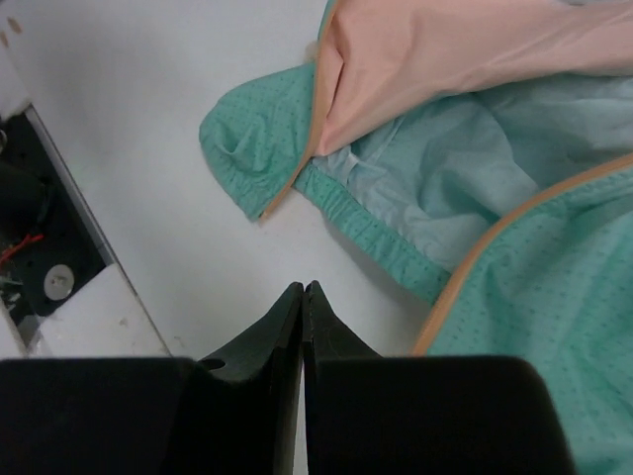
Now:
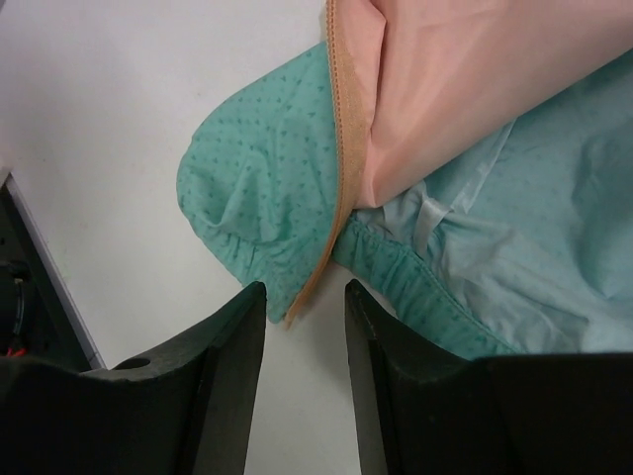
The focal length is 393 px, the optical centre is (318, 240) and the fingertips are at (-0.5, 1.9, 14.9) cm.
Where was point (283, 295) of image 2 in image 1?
[260, 204]
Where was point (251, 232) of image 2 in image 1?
[249, 162]
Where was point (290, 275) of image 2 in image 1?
[267, 192]
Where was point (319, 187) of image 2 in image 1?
[294, 142]
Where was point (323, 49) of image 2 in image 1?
[309, 69]
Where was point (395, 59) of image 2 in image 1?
[345, 81]
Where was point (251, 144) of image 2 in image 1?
[257, 112]
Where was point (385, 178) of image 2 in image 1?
[331, 140]
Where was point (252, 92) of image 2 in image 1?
[261, 82]
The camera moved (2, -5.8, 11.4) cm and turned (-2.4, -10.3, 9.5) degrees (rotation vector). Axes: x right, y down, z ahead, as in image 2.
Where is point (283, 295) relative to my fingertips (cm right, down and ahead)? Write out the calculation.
Match in image 1: (260, 204)
Lens distortion: small
Without the rotation = (260, 204) rotated by (2.4, 10.3, -9.5) degrees = (324, 192)
Shift in y = 192 − 295 = -103 px
Pixels from centre = 192 − 240 = -48 px
Depth = (focal length × move down − pixels from centre × move ahead) / shift = (393 × (-5.8) − (-48) × 11.4) / (-103) = (-2279.4 − (-547.2)) / (-103) = -1732.2 / (-103) = 16.8 cm
Right of the camera = (x − centre x) × depth / focal length = (283 − 318) × 16.8 / 393 = -1.5 cm
Down from the camera = (y − centre y) × depth / focal length = (295 − 240) × 16.8 / 393 = 2.4 cm
Offset = (right, down, depth) − fingertips = (-1.5, 2.4, 16.8) − (-0.5, 1.9, 14.9) = (-1.0, 0.5, 1.9) cm
Between the fingers? maybe
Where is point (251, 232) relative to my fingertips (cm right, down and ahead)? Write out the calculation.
Match in image 1: (249, 162)
Lens distortion: small
Without the rotation = (249, 162) rotated by (2.4, 10.3, -9.5) degrees = (307, 153)
Shift in y = 153 − 232 = -79 px
Pixels from centre = 153 − 240 = -87 px
Depth = (focal length × move down − pixels from centre × move ahead) / shift = (393 × (-5.8) − (-87) × 11.4) / (-79) = (-2279.4 − (-991.8)) / (-79) = -1287.6 / (-79) = 16.3 cm
Right of the camera = (x − centre x) × depth / focal length = (251 − 318) × 16.3 / 393 = -2.8 cm
Down from the camera = (y − centre y) × depth / focal length = (232 − 240) × 16.3 / 393 = -0.3 cm
Offset = (right, down, depth) − fingertips = (-2.8, -0.3, 16.3) − (-0.5, 1.9, 14.9) = (-2.3, -2.2, 1.4) cm
Between the fingers? no
